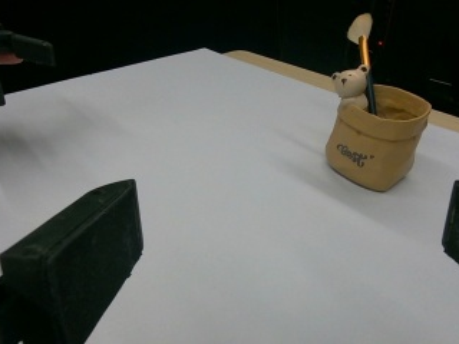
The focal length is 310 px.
If the robot kept only the left half of the image, would the tan pouch still be visible?
(A) no
(B) yes
Answer: (A) no
Assuming x increases rightward, does the tan pouch have a larger x-coordinate than the image's centre pixel?
(A) no
(B) yes
Answer: (B) yes
